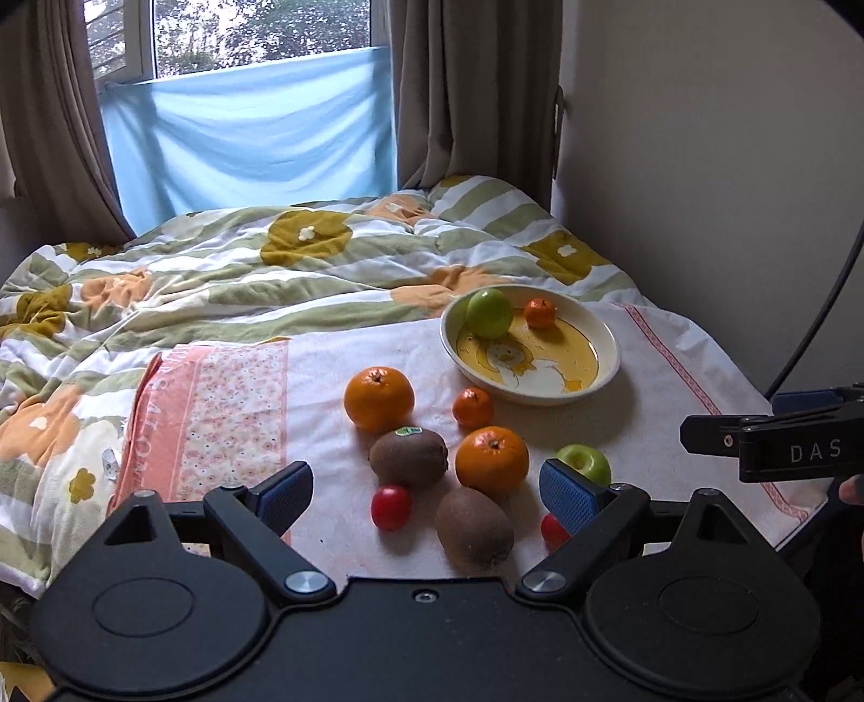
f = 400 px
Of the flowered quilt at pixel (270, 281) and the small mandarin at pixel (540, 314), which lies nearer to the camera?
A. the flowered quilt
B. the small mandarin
B.

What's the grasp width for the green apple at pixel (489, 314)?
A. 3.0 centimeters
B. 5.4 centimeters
B.

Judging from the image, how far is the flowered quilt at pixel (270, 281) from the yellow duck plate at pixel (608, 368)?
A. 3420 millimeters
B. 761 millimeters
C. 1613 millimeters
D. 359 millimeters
B.

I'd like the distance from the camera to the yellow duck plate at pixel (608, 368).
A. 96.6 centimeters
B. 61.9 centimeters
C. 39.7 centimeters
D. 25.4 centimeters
C.

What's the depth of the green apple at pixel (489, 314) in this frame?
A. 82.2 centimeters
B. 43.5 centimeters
B.

